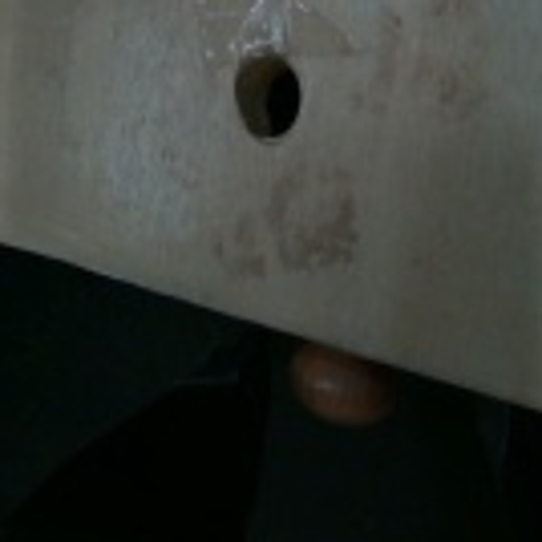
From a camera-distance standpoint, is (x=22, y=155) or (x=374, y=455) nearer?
(x=22, y=155)

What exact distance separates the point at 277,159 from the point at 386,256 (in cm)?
1.7

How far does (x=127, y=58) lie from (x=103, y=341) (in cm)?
12.8

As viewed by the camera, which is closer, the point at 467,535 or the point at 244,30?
the point at 244,30

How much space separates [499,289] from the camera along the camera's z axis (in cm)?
7.1

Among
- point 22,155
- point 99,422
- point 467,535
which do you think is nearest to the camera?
point 22,155

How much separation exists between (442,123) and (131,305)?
0.473ft

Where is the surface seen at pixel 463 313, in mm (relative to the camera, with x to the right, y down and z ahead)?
(23, 4, 73)

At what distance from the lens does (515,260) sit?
0.230ft

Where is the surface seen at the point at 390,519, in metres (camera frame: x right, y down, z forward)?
(0.035, 0.055, 0.184)

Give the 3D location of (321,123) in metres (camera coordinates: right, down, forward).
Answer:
(0.006, -0.014, 0.078)

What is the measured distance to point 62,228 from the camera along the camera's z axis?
0.302 ft

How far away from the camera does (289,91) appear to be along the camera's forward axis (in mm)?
83

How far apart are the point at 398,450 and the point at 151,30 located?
0.417 feet

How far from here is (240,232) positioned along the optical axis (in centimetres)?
8.2

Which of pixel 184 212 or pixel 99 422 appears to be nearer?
pixel 184 212

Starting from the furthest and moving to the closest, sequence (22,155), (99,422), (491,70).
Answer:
(99,422), (22,155), (491,70)

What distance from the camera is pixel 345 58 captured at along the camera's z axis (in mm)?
76

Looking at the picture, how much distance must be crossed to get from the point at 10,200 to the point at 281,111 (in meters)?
0.041

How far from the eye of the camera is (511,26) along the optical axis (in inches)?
2.72

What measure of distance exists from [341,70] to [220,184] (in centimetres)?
1.9

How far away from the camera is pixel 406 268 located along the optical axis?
7.5 cm

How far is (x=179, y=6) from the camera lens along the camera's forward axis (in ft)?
0.275
